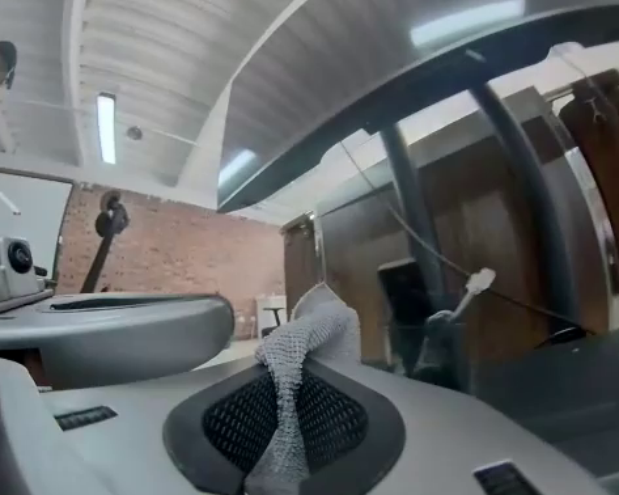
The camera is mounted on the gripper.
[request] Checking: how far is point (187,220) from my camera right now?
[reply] 3393mm
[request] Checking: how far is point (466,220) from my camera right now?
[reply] 380mm
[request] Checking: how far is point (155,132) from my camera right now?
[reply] 2156mm
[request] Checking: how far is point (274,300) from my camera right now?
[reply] 4291mm
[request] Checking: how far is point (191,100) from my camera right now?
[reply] 1896mm
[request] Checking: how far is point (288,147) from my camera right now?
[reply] 402mm
